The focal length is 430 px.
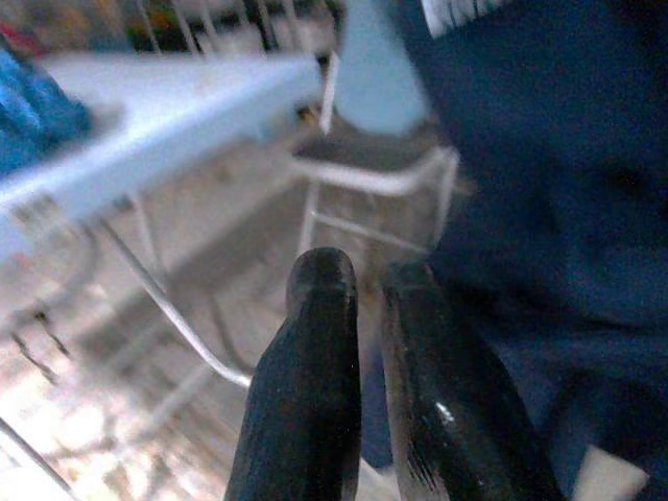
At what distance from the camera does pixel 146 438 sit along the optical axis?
2.983ft

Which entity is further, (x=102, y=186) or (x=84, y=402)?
(x=84, y=402)

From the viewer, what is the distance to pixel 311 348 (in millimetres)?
65

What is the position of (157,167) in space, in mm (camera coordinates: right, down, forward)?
(-181, -85, 424)

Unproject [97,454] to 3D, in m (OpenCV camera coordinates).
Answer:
(-0.505, 0.430, 0.888)

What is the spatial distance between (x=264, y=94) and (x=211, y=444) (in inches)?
28.70

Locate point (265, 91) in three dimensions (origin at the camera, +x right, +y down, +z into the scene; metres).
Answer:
(-0.086, -0.196, 0.513)

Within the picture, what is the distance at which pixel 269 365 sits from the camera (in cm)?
6.5

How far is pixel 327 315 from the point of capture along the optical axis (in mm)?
73

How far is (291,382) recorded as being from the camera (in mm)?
60

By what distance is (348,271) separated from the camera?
0.303ft

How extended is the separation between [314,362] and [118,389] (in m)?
1.121

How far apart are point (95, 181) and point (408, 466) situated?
40.3 centimetres

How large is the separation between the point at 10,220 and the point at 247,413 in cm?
37.6

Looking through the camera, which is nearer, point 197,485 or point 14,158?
point 14,158

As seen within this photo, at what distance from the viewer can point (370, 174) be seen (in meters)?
0.904

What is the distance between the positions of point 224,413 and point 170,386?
16.1cm

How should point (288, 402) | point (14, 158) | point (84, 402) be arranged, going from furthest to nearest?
1. point (84, 402)
2. point (14, 158)
3. point (288, 402)

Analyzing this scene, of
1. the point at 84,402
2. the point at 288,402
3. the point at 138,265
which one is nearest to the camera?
the point at 288,402

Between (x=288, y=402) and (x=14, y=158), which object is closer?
(x=288, y=402)

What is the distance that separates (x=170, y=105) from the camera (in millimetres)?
490

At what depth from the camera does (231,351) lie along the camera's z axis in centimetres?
104.6

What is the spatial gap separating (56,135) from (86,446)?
777 millimetres
